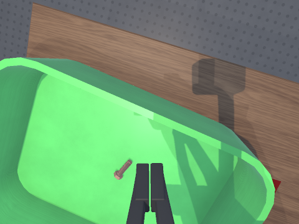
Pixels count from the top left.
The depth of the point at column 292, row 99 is 10 inches.
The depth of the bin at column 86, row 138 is 11 inches.
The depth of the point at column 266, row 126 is 10 inches.
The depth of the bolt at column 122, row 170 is 11 inches.
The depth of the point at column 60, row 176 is 12 inches.
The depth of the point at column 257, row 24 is 33 inches.
